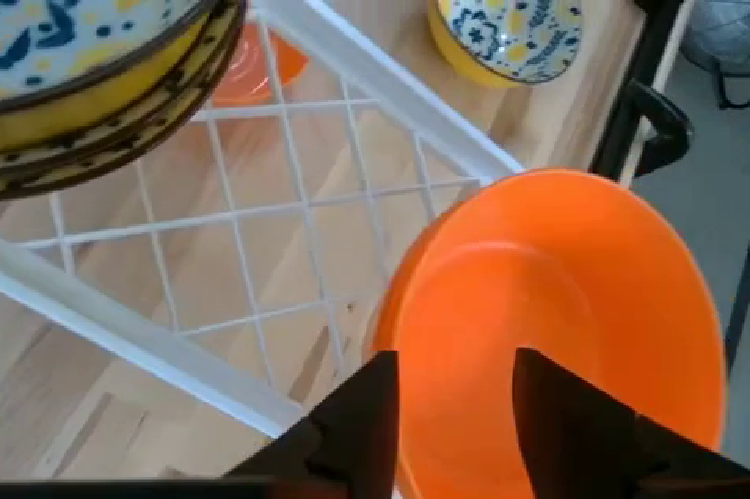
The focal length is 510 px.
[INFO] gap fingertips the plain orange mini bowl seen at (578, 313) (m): 0.092
